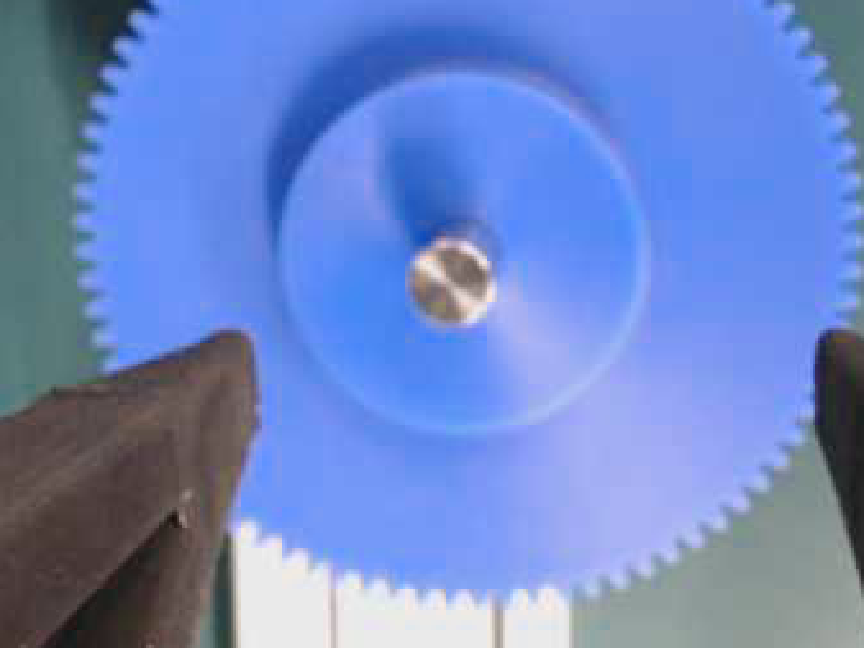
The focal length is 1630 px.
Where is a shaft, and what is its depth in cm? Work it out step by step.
Position in the image: (449, 277)
Opposite edges: (452, 236), (452, 326)
Span in the image = 326 - 236 = 90 px
Actual span ≈ 1.3 cm
Distance = focal length * actual span / span in the image = 1630 * 1.3 / 90 = 23.5 cm
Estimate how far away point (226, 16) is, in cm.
25.3
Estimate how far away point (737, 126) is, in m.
0.258
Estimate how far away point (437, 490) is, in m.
0.271
